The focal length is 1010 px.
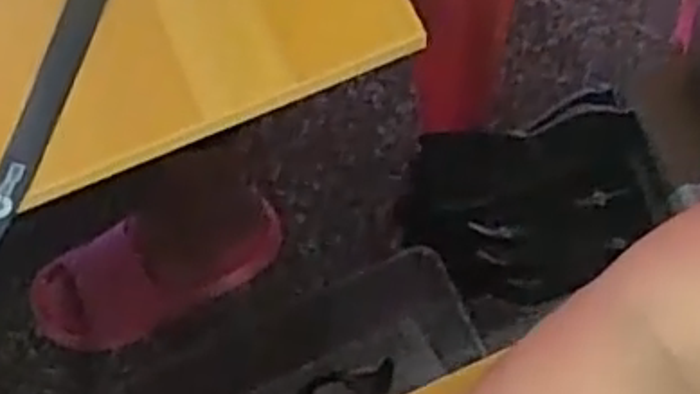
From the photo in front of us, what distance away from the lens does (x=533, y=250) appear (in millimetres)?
878

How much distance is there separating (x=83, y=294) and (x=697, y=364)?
2.329 ft

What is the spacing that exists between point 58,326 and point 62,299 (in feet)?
0.11

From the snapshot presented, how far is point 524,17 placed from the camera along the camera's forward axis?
1121mm

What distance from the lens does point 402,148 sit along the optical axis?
1.09m

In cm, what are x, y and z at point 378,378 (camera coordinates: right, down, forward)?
(2.9, 18.3, 101.3)

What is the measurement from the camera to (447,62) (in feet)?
2.70

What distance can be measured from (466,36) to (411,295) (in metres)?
0.28

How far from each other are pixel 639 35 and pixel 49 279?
0.70 metres

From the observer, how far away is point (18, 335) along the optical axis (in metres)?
1.02

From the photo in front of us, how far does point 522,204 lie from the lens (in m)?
0.92

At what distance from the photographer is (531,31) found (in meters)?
1.12

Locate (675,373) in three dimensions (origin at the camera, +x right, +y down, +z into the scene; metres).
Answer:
(0.119, 0.064, 0.365)

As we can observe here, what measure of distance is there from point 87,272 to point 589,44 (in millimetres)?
602

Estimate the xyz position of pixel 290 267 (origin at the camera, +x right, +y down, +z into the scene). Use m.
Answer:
(-0.059, 0.071, 1.017)

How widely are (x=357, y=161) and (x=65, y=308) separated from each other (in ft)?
1.09

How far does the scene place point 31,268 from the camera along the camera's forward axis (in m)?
1.05

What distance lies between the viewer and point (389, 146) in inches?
42.48
